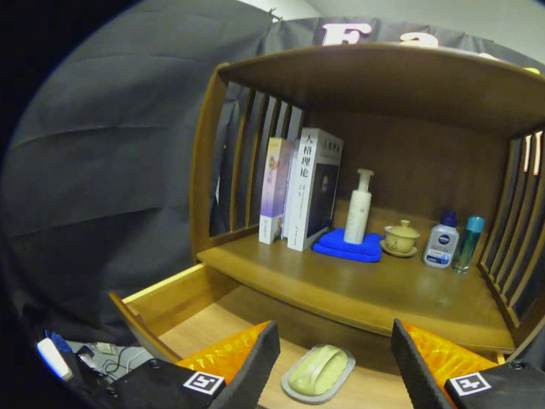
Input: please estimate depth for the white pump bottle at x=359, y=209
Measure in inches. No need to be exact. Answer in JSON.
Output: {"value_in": 18}
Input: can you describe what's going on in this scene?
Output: a wooden shelf unit with slatted sides holds some books, a few bottles, a folded cloth and a lidded cup. below the shelf a drawer is pulled open with a pale green object on a grey base inside it. two gripper fingers with orange pads reach in from the bottom, and dark fabric hangs behind.
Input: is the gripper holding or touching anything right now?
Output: no, the fingers are open and there's nothing gripped between them.
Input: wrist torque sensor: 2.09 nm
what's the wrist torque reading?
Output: the wrist torque reads 2.09 nm.
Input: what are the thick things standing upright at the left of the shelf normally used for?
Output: they're books, so they're for reading.
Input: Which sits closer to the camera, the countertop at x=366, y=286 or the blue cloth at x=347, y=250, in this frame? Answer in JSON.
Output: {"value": "countertop"}
